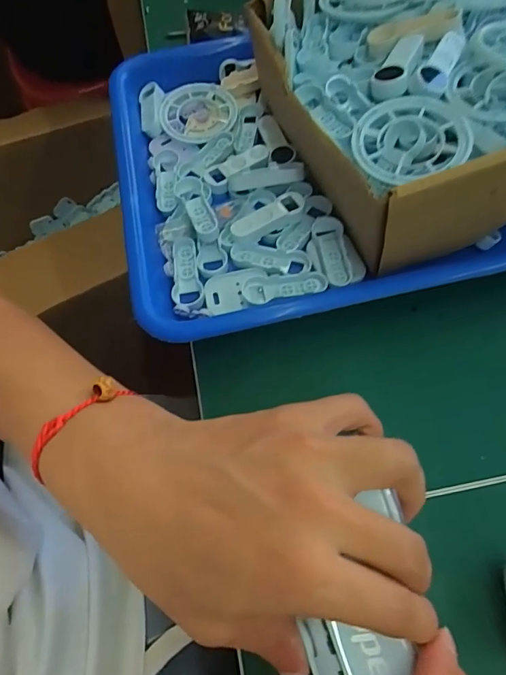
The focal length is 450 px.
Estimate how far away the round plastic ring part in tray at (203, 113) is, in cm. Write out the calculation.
Opposite edges: (159, 112), (238, 112)
Real size ≈ 5.8 cm
Size in pixels = 238 − 159 = 79 px
Depth = focal length × real size ÷ size in pixels = 450 × 5.8 ÷ 79 = 33.0 cm
